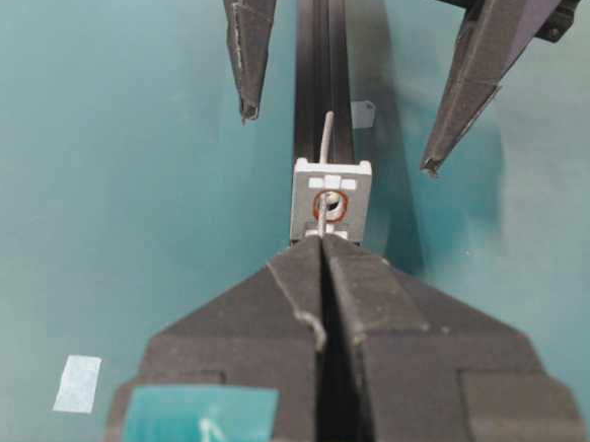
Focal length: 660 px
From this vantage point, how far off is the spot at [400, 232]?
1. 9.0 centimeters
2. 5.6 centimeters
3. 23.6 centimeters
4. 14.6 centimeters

3. 23.6 centimeters

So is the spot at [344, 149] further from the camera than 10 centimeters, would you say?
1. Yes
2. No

1. Yes

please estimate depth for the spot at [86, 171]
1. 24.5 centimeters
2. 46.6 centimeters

1. 24.5 centimeters

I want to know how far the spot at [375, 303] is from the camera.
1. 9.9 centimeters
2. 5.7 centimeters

1. 9.9 centimeters

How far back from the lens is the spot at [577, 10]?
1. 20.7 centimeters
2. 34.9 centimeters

2. 34.9 centimeters

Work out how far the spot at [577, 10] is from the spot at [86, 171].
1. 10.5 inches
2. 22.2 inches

1. 10.5 inches

